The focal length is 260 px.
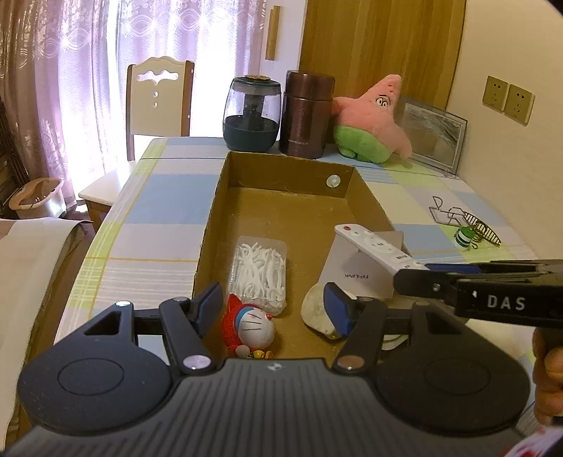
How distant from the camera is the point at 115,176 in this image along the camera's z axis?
3.539ft

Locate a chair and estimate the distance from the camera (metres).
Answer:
(158, 102), 1.044 metres

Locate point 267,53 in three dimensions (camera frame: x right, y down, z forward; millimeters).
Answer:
(-25, -620, 821)

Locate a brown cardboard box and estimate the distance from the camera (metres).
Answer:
[210,225], 0.259 metres

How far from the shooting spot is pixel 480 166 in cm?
56.0

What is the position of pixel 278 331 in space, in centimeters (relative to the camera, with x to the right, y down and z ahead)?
(0.3, 10.4, 23.7)

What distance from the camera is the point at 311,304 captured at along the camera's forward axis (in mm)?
235

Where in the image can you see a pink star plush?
(372, 119)

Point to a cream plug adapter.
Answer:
[318, 310]

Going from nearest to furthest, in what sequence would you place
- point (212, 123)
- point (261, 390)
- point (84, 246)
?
point (261, 390) < point (84, 246) < point (212, 123)

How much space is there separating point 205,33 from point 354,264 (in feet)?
4.66

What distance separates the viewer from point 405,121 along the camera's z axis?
0.63m

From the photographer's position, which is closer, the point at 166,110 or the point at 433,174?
the point at 433,174

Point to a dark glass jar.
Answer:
(252,116)

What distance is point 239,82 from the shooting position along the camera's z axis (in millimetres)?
479

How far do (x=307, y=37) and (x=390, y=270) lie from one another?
56.9 cm

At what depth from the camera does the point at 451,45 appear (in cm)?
51.9

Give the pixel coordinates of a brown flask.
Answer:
(306,112)

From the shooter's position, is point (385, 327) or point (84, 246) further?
point (84, 246)

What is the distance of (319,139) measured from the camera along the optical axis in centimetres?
57.2

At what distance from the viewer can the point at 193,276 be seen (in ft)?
0.91

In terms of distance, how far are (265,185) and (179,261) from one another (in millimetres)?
206

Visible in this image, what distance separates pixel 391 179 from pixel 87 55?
1.59 metres
